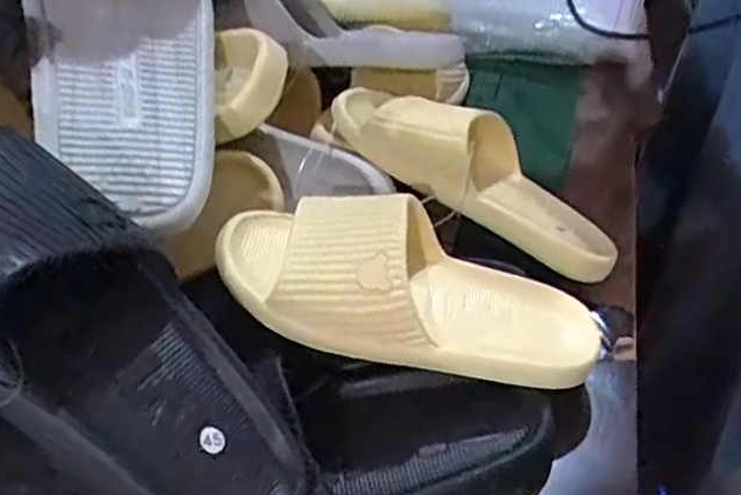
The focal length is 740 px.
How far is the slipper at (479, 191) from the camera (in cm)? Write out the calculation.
Edge pixels: (339, 94), (617, 257)
True span parallel to the image plane ≈ 24.9 cm
Apparent span = √((617 - 339)² + (257 - 94)²) = 322 px
Distance = focal length × true span / apparent span = 740 × 24.9 / 322 = 57.2 cm
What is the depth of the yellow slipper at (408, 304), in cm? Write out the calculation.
Edge pixels: (214, 258), (597, 323)
True span parallel to the image plane ≈ 24.1 cm
Apparent span = √((597 - 214)² + (323 - 258)²) = 388 px
Distance = focal length × true span / apparent span = 740 × 24.1 / 388 = 46.0 cm
